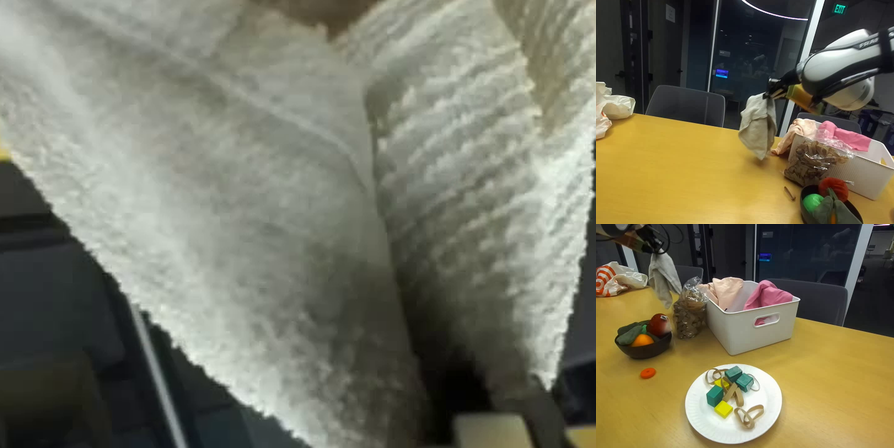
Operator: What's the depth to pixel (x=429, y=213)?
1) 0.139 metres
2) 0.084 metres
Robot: 1
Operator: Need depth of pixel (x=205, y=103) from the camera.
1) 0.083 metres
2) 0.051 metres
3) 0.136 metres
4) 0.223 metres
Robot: 3
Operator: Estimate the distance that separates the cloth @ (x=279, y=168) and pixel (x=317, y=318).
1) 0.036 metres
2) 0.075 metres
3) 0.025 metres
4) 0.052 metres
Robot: 3
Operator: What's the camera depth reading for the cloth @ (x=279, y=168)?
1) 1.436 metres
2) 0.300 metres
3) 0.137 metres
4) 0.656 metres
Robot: 3
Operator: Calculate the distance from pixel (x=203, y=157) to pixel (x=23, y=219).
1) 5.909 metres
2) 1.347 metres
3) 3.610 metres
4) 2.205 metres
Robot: 4
